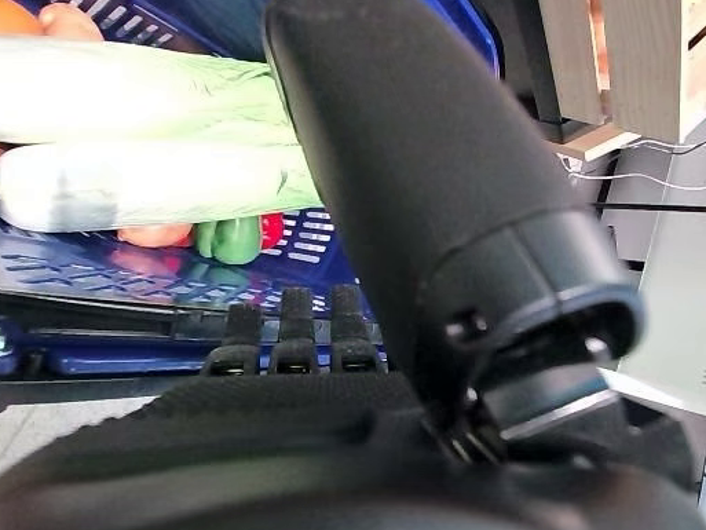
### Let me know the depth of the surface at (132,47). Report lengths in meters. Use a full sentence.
Relative to the camera, the surface at (132,47) sits at a depth of 0.323 meters.

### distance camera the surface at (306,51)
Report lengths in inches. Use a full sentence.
In camera coordinates, the surface at (306,51) has a depth of 3.1 inches.

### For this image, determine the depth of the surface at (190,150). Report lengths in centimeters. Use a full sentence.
From the lens, the surface at (190,150) is about 33.3 centimeters away.

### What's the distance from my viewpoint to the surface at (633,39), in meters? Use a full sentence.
Seen from the camera, the surface at (633,39) lies at a depth of 0.328 meters.

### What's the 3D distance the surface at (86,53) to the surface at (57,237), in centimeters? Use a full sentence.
Measured in 3D, the distance from the surface at (86,53) to the surface at (57,237) is 13.7 centimeters.

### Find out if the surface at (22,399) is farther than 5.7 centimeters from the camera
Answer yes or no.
Yes.

